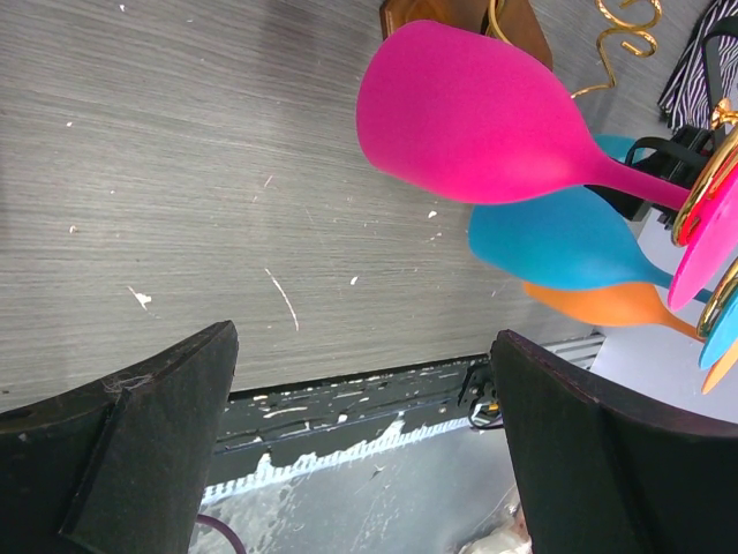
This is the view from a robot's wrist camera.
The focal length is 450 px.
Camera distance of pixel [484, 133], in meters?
About 0.196m.

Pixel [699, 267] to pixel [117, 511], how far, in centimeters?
19.0cm

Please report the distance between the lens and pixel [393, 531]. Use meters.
The depth is 0.730m.

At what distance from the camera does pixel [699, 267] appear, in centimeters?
Depth: 16.3cm.

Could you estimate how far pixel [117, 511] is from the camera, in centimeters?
The depth is 7.7cm.

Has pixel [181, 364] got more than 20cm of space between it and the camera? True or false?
false

